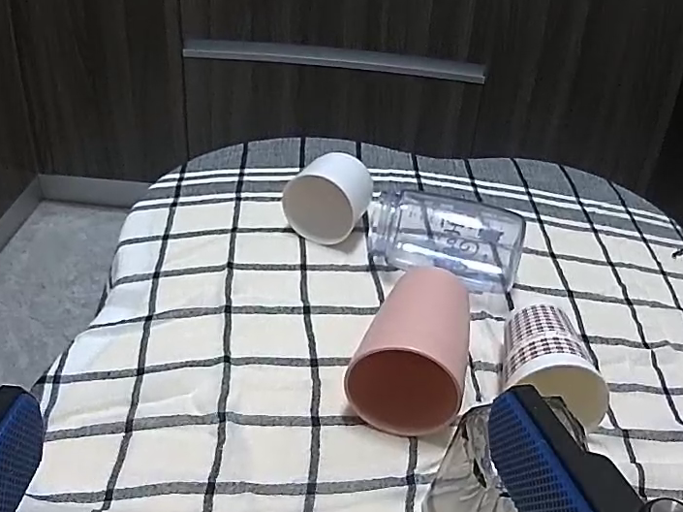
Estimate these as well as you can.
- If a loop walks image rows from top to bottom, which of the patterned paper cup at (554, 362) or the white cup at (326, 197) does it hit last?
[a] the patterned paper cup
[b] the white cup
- a
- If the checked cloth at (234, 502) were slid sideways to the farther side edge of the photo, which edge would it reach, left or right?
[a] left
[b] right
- b
